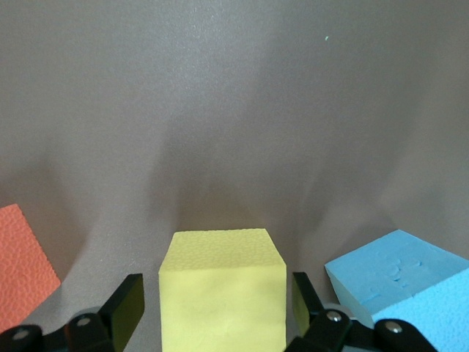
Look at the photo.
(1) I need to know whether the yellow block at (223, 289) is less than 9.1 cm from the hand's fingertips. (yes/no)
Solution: yes
